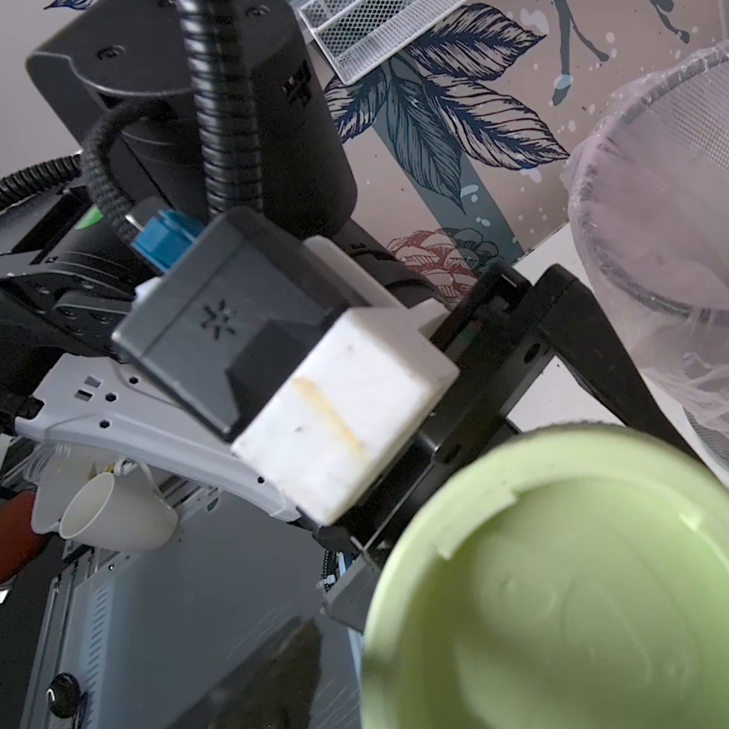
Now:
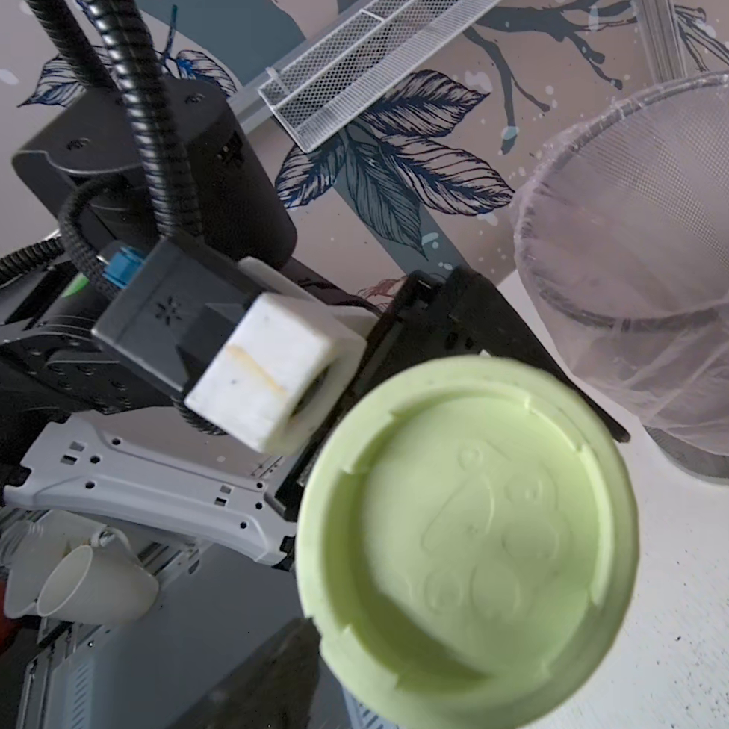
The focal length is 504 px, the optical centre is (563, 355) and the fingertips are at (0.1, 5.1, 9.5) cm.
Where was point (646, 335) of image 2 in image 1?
[728, 330]
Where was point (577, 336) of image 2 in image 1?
[638, 320]
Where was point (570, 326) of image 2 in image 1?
[632, 307]
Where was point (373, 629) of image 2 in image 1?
out of view
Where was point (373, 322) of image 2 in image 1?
[442, 317]
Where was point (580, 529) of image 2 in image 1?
[720, 664]
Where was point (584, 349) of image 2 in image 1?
[644, 336]
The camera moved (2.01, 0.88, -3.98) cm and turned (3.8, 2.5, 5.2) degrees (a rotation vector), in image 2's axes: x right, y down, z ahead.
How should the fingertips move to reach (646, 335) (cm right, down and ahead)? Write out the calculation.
Same point in image 1: (728, 330)
Lens distortion: small
With the camera's turn undone = (728, 330) rotated by (-3.8, -2.5, -5.2) degrees = (702, 350)
Parallax in x = 702 - 646 = 56 px
Pixels from centre = 702 - 563 = 139 px
Depth = (focal length * move right - pixels from centre * move ahead) / parallax = (504 * 2.01 - 139 * (-3.98)) / 56 = (1013.04 - (-553.22)) / 56 = 1566.26 / 56 = 28.0 cm
Right of the camera = (x - centre x) * depth / focal length = (646 - 563) * 28.0 / 504 = 4.6 cm
Down from the camera = (y - centre y) * depth / focal length = (335 - 355) * 28.0 / 504 = -1.1 cm
Offset = (right, down, depth) - fingertips = (4.6, -1.1, 28.0) - (0.1, 5.1, 9.5) = (4.5, -6.2, 18.5) cm
Would the fingertips close on that exact spot? no
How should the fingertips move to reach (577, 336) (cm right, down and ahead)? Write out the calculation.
Same point in image 1: (638, 320)
Lens distortion: small
With the camera's turn undone = (638, 320) rotated by (-3.8, -2.5, -5.2) degrees = (614, 348)
Parallax in x = 614 - 577 = 37 px
Pixels from centre = 614 - 563 = 51 px
Depth = (focal length * move right - pixels from centre * move ahead) / parallax = (504 * 2.01 - 51 * (-3.98)) / 37 = (1013.04 - (-202.98)) / 37 = 1216.02 / 37 = 32.9 cm
Right of the camera = (x - centre x) * depth / focal length = (577 - 563) * 32.9 / 504 = 0.9 cm
Down from the camera = (y - centre y) * depth / focal length = (336 - 355) * 32.9 / 504 = -1.2 cm
Offset = (right, down, depth) - fingertips = (0.9, -1.2, 32.9) - (0.1, 5.1, 9.5) = (0.8, -6.3, 23.4) cm
Would the fingertips close on that exact spot? no
